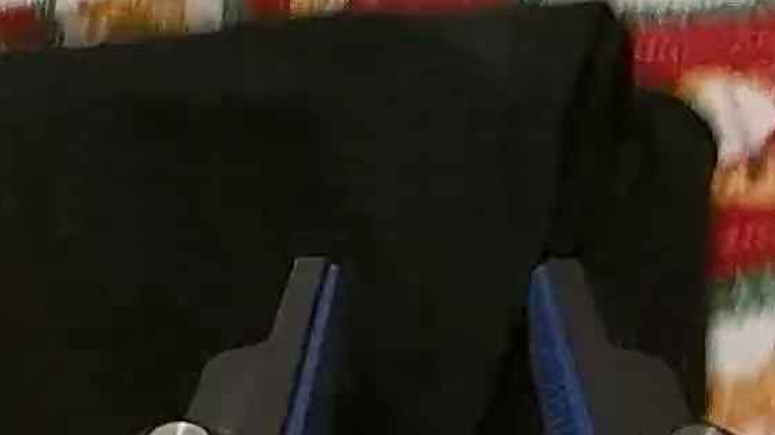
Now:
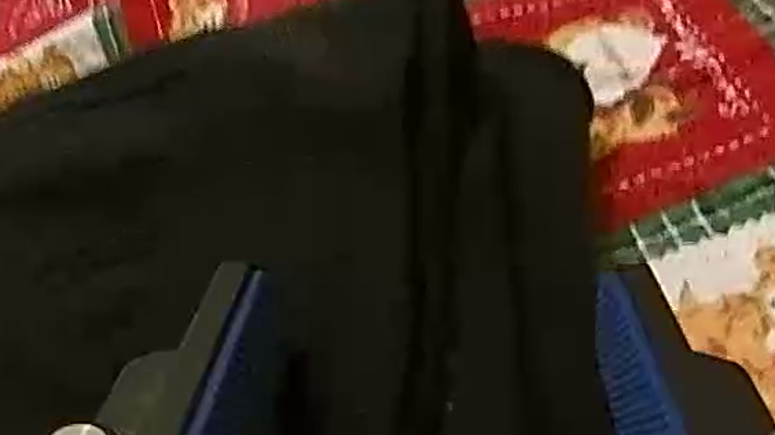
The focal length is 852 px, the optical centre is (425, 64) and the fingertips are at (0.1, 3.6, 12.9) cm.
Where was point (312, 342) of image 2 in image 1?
[430, 345]
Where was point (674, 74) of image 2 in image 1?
out of view
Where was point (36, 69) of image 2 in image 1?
[146, 0]
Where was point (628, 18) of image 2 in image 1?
[752, 80]
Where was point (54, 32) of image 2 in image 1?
out of view
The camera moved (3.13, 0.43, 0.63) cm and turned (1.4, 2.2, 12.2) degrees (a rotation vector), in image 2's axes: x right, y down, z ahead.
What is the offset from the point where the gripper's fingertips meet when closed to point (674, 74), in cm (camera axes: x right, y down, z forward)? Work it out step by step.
In image 1: out of view, so can't triangulate
Estimated depth ~ 22.5 cm
Right of the camera ~ 6.8 cm
Down from the camera ~ 0.3 cm
Offset = (right, down, depth) - fingertips = (6.8, 0.3, 22.5) - (0.1, 3.6, 12.9) = (6.7, -3.3, 9.6) cm
Would closing now pinch that exact spot? no
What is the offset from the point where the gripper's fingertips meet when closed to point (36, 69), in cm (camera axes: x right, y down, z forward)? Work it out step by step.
In image 1: (146, 0)
Lens distortion: too large to triangulate
Estimated depth ~ 32.0 cm
Right of the camera ~ -15.8 cm
Down from the camera ~ 0.2 cm
Offset = (right, down, depth) - fingertips = (-15.8, 0.2, 32.0) - (0.1, 3.6, 12.9) = (-15.9, -3.4, 19.1) cm
Would closing now pinch that exact spot? no
